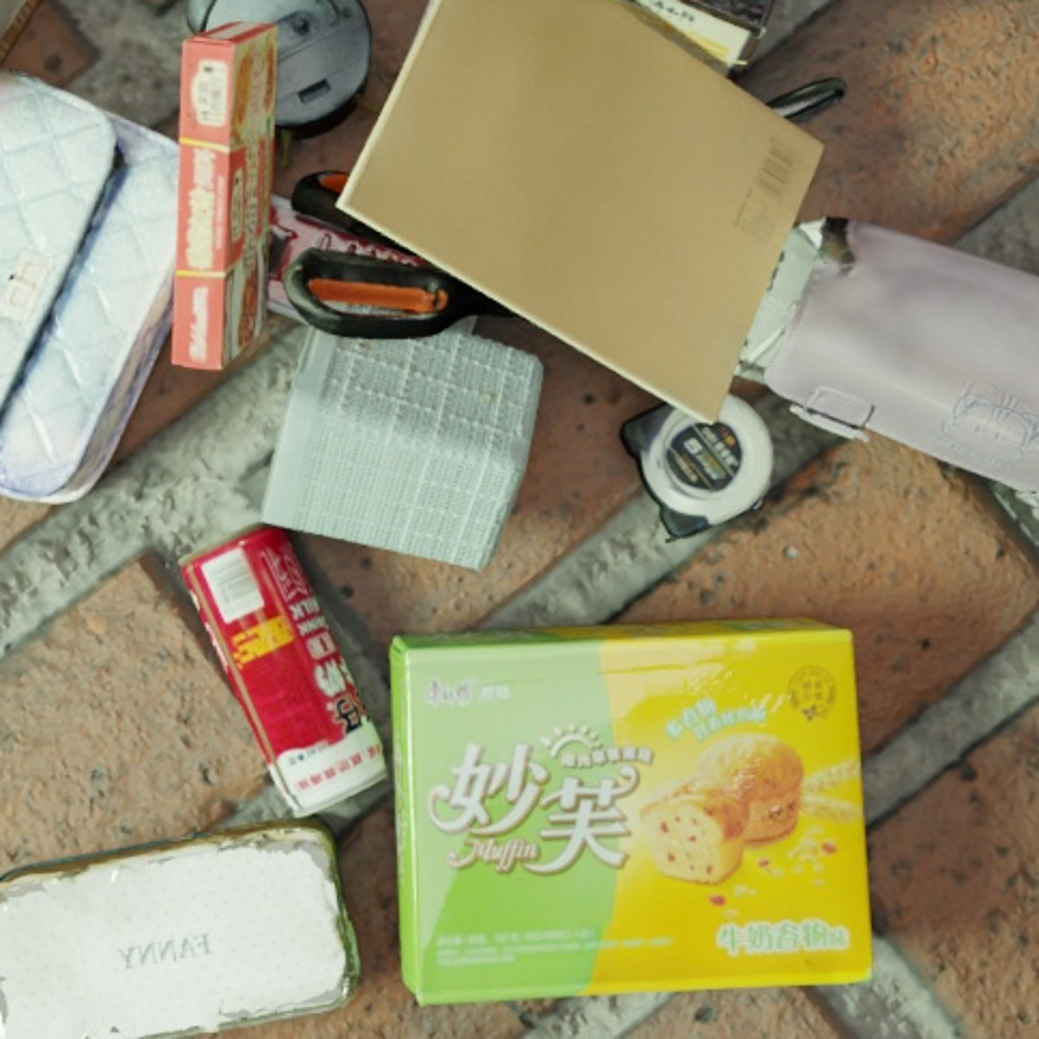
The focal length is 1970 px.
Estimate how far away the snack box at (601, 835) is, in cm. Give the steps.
Opposite edges: (393, 811), (864, 811)
Actual size ≈ 21.5 cm
Size in the image = 864 − 393 = 471 px
Depth = focal length × actual size ÷ size in the image = 1970 × 21.5 ÷ 471 = 89.9 cm
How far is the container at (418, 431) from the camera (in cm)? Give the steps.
Opposite edges: (287, 407), (528, 460)
Actual size ≈ 11.5 cm
Size in the image = √((528 − 287)² + (460 − 407)²) = 247 px
Depth = focal length × actual size ÷ size in the image = 1970 × 11.5 ÷ 247 = 91.7 cm
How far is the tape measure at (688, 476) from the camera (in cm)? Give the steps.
Opposite edges: (644, 487), (767, 427)
Actual size ≈ 6.6 cm
Size in the image = √((767 − 644)² + (487 − 427)²) = 137 px
Depth = focal length × actual size ÷ size in the image = 1970 × 6.6 ÷ 137 = 94.9 cm
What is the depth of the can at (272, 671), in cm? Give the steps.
Opposite edges: (229, 539), (349, 800)
Actual size ≈ 13.6 cm
Size in the image = √((349 − 229)² + (800 − 539)²) = 287 px
Depth = focal length × actual size ÷ size in the image = 1970 × 13.6 ÷ 287 = 93.4 cm
